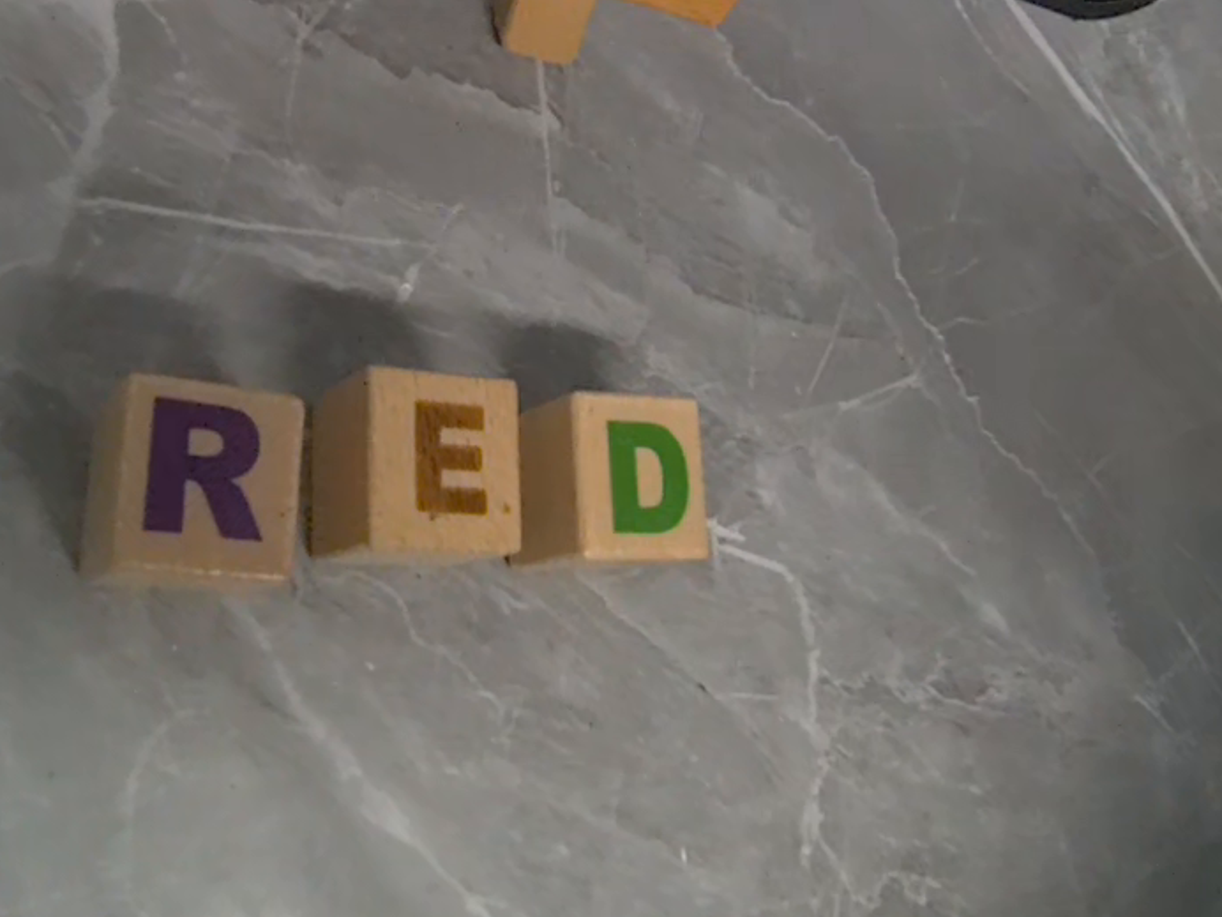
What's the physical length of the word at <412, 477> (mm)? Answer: approx. 111 millimetres
